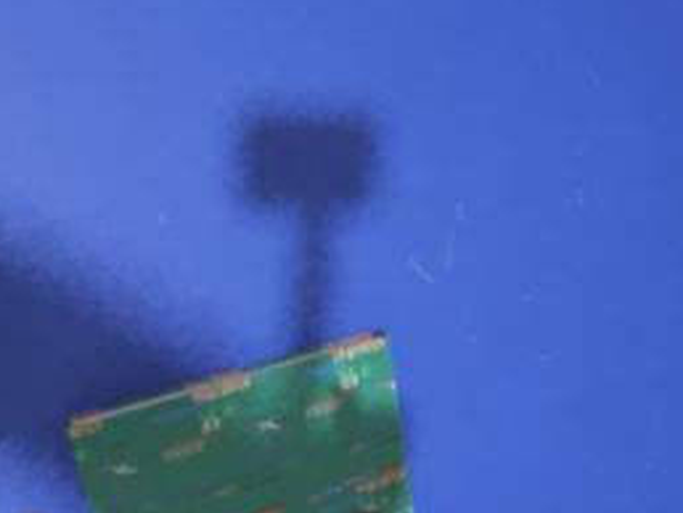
### What's the depth of pixel (120, 165) in this frame? (Unit: centimeters)
26.4 cm

### Depth estimate for pixel (17, 107), please. (Unit: centimeters)
24.8 cm

### Please report the distance between the lens and pixel (19, 183). (Unit: centimeters)
25.0 cm

### I want to know how far pixel (281, 271) is from the camera. (Unit: centimeters)
29.1 cm

### Can you tell if pixel (239, 405) is more than 50 cm away from the camera?
No

